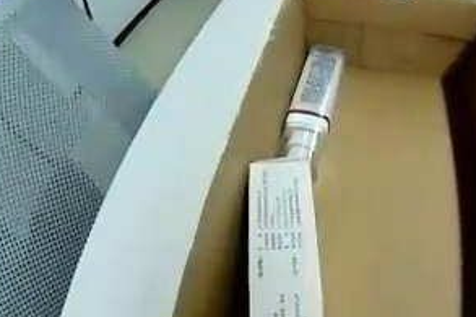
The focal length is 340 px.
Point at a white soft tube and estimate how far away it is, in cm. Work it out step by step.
Position in the image: (309, 119)
Endpoints: (293, 100), (332, 112)
Size in the image = √((332 - 293)² + (112 - 100)²) = 41 px
Actual size ≈ 2.7 cm
Distance from the camera = focal length · actual size / size in the image = 340 · 2.7 / 41 = 22.4 cm
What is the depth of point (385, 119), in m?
0.246
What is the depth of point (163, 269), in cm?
20.0
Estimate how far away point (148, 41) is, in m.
1.660
